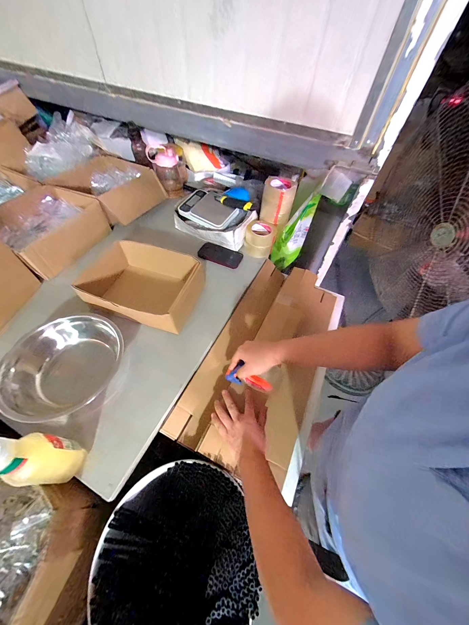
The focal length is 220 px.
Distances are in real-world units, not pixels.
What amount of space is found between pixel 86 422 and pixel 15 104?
147.7 centimetres

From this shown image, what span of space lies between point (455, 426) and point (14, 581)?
0.66 m

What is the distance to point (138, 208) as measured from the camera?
0.89 m

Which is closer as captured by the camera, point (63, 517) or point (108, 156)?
point (63, 517)

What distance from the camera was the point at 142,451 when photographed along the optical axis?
0.48m

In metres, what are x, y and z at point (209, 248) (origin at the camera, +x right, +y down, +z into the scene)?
(-0.094, -0.246, 0.832)

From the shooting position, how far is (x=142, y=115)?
90.2 centimetres

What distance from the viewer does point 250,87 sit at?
0.84 metres

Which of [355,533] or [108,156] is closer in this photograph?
[355,533]

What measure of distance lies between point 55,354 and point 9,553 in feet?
1.14

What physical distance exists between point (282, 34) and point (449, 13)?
0.34 meters

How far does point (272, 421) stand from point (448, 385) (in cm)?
43.8

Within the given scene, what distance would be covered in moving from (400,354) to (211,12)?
1065 mm

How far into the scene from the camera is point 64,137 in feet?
3.42

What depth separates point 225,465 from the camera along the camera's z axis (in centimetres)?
47.2

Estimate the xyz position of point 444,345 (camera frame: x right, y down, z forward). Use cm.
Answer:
(24.3, 3.8, 25.3)

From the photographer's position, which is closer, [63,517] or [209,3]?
[63,517]

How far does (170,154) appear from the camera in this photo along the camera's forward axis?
109.1cm

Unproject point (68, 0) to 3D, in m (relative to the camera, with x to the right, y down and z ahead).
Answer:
(-0.588, -1.109, 0.775)

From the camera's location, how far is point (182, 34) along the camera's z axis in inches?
29.58

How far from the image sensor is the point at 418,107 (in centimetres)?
55.7

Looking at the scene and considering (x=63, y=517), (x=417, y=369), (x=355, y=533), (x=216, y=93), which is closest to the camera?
(x=355, y=533)

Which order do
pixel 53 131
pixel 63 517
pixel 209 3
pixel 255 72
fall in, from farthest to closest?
pixel 53 131
pixel 255 72
pixel 209 3
pixel 63 517
